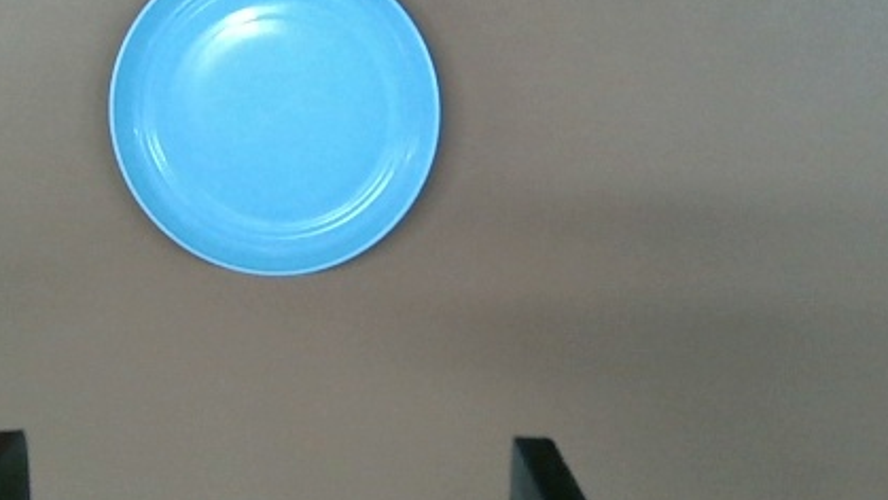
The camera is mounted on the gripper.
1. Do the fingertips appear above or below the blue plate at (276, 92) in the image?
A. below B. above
A
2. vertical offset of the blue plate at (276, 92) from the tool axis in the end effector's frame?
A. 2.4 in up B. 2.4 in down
A
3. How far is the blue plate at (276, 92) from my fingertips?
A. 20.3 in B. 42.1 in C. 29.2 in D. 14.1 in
D
